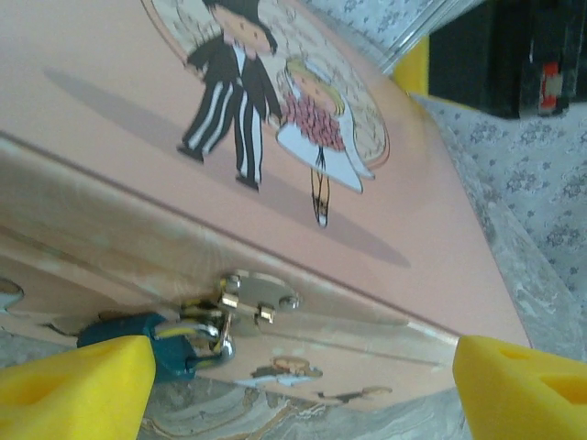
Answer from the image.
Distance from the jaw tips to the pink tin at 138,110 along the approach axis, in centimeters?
1.1 cm
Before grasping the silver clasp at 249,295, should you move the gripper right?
no
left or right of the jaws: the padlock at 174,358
left
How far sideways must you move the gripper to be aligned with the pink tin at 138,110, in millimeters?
35 mm left
